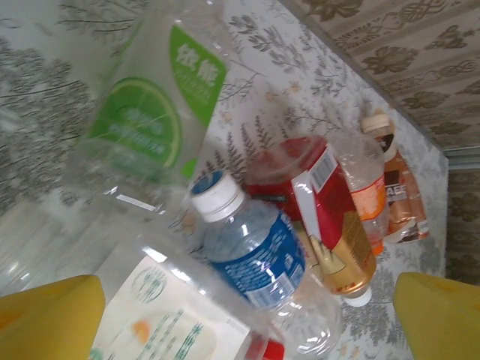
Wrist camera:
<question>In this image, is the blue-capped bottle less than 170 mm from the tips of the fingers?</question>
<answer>Yes.</answer>
